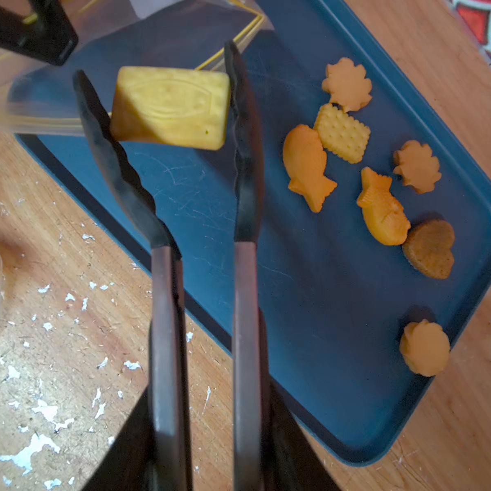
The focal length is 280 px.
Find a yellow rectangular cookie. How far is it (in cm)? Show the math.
Pixel: (171, 104)
Endpoints: (113, 101), (227, 112)
Size in pixels = sqrt((227 - 113)^2 + (112 - 101)^2) = 115 px
Actual size ≈ 4.6 cm
Depth = focal length * actual size / size in pixels = 280 * 4.6 / 115 = 11.2 cm
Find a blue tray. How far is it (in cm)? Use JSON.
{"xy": [343, 292], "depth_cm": 23.5}
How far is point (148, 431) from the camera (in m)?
0.072
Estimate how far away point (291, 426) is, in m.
0.075
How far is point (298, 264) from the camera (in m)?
0.228
